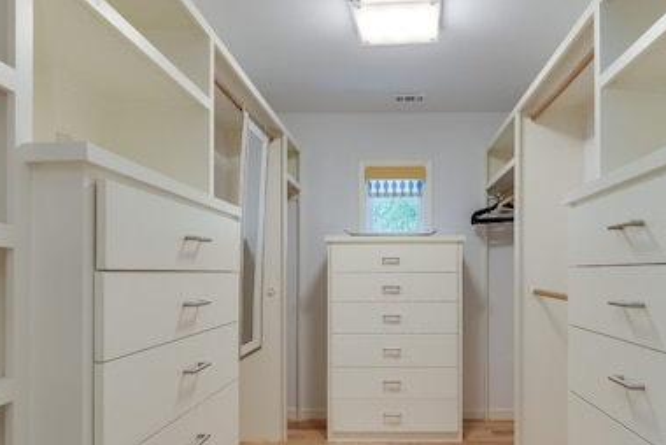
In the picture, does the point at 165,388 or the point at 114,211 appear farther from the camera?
the point at 165,388

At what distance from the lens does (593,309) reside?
1.13m

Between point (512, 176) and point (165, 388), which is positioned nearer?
point (165, 388)

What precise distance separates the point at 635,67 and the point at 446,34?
1051mm

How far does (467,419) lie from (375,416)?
80 centimetres

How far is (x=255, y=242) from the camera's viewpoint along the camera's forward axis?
2.39m

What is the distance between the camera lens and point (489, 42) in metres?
2.29

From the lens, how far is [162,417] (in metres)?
1.06

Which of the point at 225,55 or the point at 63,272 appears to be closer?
the point at 63,272

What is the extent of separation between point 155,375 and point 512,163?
7.06 ft

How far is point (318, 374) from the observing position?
3.24 metres

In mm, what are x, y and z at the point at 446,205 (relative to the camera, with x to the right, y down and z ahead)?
(789, -104, 3280)

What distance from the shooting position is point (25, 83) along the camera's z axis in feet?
3.01

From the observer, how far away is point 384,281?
8.95 feet

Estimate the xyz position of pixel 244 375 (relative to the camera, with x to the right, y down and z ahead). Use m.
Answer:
(-0.49, 0.88, 2.73)

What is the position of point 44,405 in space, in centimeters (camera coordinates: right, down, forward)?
(-49, 32, 85)

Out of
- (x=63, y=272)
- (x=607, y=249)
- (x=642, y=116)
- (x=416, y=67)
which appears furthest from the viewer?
(x=416, y=67)

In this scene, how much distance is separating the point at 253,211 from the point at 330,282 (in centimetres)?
67

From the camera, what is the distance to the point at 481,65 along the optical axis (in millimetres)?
2536

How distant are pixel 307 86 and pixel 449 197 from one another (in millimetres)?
1191

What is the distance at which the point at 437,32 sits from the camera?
6.97 ft

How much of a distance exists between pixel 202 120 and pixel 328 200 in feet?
5.52

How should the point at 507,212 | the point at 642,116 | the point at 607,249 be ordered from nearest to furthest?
1. the point at 607,249
2. the point at 642,116
3. the point at 507,212
